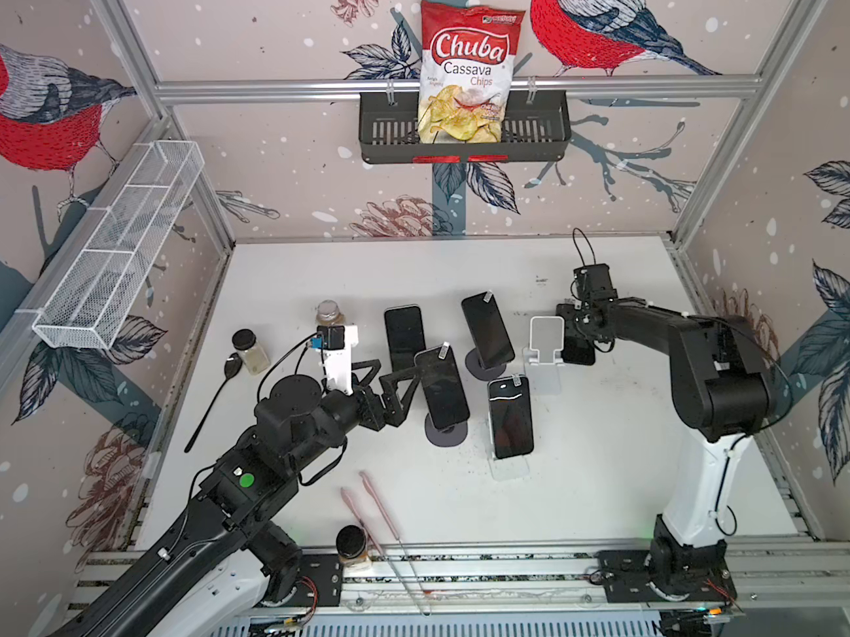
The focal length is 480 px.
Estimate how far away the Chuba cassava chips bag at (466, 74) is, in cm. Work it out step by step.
Edge pixels: (460, 142), (473, 6)
True size ≈ 23.5 cm
Size in pixels = √((473 − 460)² + (142 − 6)²) = 137 px
Depth = focal length × true size ÷ size in pixels = 480 × 23.5 ÷ 137 = 82.3 cm
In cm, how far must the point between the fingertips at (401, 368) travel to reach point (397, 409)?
9.5
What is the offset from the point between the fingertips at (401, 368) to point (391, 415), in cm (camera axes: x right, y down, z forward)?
-0.8, 4.5, -8.7
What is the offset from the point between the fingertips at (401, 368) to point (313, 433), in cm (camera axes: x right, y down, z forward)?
-9.2, 4.5, -15.8
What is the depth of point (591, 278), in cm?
85.2
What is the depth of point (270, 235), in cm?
126.9
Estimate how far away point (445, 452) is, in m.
0.88
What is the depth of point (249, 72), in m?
0.95
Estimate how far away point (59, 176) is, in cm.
75.3
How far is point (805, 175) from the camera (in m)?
0.85
